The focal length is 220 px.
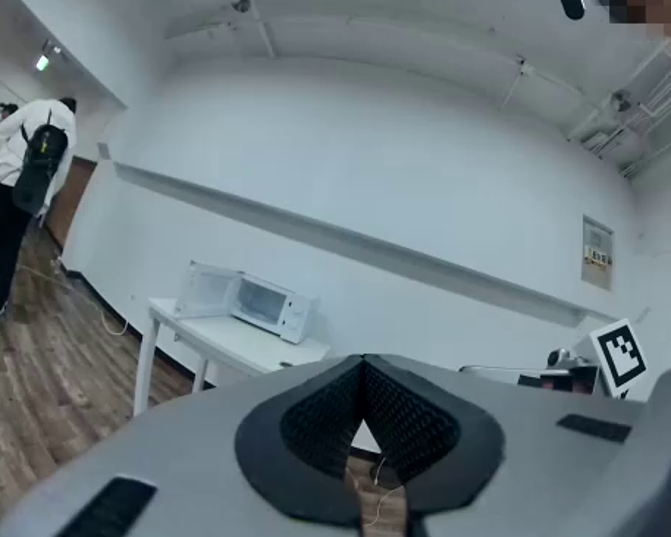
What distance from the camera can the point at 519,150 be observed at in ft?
4.238

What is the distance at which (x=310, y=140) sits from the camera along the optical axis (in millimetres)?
1525

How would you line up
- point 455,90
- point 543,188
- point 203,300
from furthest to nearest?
point 455,90
point 543,188
point 203,300

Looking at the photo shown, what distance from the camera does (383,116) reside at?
1.472 meters

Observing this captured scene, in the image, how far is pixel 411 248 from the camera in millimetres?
1319

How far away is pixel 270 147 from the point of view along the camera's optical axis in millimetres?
1564

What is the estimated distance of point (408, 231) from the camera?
4.374 feet

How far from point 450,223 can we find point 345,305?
0.883 metres

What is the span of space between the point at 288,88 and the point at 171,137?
4.198 ft

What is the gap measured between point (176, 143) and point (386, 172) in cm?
200.8

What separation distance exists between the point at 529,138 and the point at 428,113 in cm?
94.8

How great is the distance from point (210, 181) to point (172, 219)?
58.8 cm

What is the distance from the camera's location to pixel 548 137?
126.0 cm

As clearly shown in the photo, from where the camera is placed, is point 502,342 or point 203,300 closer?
point 203,300

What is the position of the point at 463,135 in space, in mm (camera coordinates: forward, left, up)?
(1368, -980, 1031)

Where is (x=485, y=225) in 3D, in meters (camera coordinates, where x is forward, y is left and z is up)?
(1.269, -1.002, 0.280)

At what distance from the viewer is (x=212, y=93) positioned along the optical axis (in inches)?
70.40

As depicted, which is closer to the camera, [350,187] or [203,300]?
[203,300]

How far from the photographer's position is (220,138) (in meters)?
1.656

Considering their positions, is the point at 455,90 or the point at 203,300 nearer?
the point at 203,300

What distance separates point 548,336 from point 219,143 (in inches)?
122.42

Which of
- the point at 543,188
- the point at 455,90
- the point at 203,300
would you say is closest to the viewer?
the point at 203,300

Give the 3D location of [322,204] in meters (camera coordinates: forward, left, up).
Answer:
(1.434, 0.092, 0.423)
